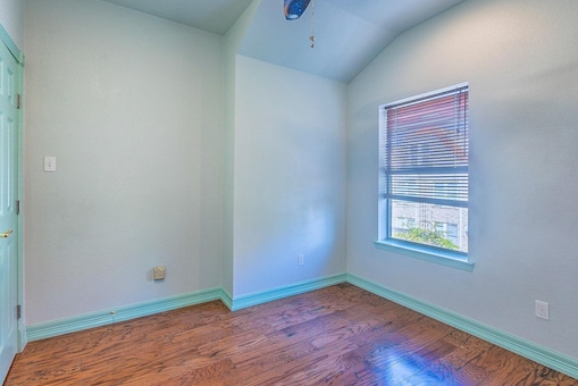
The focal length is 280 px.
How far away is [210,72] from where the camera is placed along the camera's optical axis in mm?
2687

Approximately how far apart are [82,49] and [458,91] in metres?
3.15

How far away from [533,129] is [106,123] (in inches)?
127

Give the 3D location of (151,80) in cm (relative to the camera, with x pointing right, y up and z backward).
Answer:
(-124, 102, -239)

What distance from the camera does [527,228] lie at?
206 cm

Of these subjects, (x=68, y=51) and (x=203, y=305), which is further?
(x=203, y=305)

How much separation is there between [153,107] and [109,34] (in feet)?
2.16

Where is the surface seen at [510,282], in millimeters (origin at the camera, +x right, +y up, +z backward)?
(1606, -644, -2153)

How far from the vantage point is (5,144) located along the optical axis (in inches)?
62.2

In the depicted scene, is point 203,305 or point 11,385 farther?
point 203,305

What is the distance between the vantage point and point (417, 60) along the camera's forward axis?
262cm

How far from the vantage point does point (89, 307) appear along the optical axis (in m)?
2.22

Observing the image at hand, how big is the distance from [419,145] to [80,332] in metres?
3.36

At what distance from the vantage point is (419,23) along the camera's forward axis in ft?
8.45

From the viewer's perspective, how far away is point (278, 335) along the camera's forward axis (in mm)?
2255

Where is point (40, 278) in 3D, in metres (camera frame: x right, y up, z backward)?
(-1.88, -0.64, -2.03)

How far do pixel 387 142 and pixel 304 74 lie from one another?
3.80 feet

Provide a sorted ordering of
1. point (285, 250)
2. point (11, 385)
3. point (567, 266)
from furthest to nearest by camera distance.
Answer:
point (285, 250) > point (567, 266) > point (11, 385)

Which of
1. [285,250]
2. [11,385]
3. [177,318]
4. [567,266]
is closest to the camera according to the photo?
[11,385]

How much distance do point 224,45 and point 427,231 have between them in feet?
8.99

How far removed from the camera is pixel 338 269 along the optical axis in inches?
133

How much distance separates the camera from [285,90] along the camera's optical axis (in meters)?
2.85
